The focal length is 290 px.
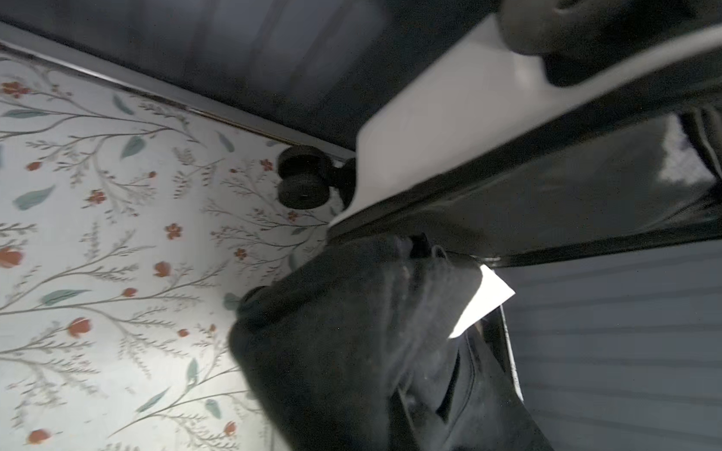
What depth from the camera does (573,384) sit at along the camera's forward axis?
2.155 ft

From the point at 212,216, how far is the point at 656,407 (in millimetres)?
840

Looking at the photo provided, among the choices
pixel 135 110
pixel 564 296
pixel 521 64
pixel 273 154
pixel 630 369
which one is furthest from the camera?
pixel 564 296

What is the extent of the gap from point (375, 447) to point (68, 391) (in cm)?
30.9

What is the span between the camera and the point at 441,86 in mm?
201

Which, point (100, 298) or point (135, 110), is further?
point (135, 110)

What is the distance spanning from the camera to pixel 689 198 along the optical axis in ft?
0.935

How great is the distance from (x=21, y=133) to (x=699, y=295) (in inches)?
38.65

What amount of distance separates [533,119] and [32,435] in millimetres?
401

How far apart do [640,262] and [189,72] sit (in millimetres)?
858

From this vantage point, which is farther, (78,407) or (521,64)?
(78,407)

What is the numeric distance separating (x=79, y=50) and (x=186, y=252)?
0.805 ft

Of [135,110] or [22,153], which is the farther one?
[135,110]

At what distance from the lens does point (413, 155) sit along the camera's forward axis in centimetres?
21.2

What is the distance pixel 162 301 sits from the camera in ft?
0.964

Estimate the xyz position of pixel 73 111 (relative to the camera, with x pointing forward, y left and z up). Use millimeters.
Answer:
(288, 288, 107)

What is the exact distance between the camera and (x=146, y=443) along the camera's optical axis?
258mm

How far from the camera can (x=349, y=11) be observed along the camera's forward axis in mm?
312

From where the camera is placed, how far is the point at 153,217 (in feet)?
1.010

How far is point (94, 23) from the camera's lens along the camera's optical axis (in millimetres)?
299

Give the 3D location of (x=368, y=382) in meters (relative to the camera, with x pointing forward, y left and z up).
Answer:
(0.088, -0.002, -0.044)

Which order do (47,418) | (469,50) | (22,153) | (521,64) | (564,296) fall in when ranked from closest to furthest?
(521,64) < (469,50) < (47,418) < (22,153) < (564,296)

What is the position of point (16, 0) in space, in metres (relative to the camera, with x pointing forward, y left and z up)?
(0.273, 0.327, 0.200)
